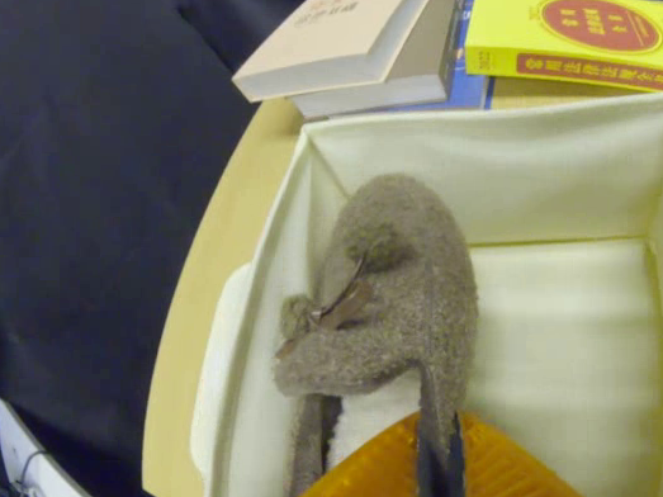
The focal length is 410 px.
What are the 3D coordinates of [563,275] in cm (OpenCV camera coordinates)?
(14.9, 2.2, 23.4)

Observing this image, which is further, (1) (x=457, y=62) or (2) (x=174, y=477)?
(1) (x=457, y=62)

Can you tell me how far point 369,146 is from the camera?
196 millimetres

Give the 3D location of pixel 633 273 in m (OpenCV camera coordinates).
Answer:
(0.191, 0.021, 0.210)

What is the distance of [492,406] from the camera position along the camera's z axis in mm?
214

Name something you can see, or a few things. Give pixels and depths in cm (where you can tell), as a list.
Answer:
- yellow book (595,37): 28.5 cm
- beige book (337,31): 35.0 cm
- brown shoe (394,289)

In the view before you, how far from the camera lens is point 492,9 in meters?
0.341

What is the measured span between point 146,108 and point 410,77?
0.618 meters

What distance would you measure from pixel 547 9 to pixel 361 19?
20.3cm

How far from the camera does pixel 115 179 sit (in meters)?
0.721

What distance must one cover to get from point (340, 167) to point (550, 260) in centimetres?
15.5

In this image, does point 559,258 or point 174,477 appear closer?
point 559,258

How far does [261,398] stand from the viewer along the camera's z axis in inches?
6.26

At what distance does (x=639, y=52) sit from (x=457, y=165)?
0.928 ft

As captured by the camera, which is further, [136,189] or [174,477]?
[136,189]

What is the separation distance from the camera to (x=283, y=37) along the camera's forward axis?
1.302 feet

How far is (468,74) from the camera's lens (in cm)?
35.7

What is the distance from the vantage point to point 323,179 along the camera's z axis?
21.5 centimetres
